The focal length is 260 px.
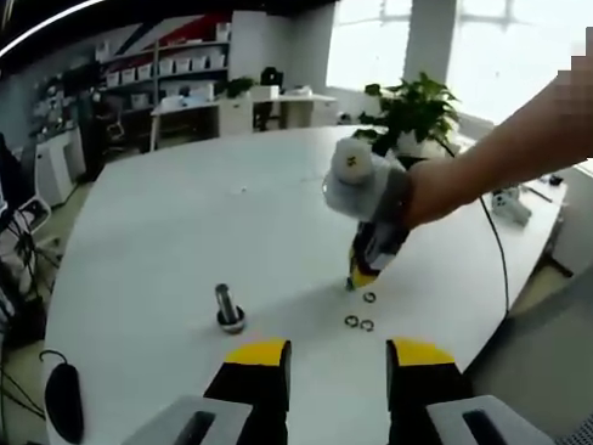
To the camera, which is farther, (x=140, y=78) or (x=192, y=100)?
(x=140, y=78)

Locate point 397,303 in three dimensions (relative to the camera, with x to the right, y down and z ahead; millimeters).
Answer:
(141, 115, 330)

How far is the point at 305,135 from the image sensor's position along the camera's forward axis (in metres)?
1.14

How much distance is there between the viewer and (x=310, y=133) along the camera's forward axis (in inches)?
46.61

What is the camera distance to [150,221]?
0.50 metres

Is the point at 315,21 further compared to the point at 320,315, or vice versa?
the point at 315,21

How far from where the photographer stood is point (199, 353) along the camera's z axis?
26.3 cm

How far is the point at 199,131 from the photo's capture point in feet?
12.72

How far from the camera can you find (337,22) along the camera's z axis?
3340 millimetres

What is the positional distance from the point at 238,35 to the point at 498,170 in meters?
5.65

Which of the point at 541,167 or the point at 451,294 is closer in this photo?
the point at 541,167

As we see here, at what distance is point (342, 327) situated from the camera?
29.9cm

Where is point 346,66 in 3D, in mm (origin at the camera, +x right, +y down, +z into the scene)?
(711, -2486, 3492)

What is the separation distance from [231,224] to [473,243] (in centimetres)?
50.2

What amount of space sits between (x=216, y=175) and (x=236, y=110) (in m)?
2.38

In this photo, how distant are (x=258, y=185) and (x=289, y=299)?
1.240ft

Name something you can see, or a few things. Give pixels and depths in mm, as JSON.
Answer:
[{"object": "stud", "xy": [226, 309], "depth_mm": 277}, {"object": "table", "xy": [173, 235], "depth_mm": 461}]

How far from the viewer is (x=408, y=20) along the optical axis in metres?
2.29
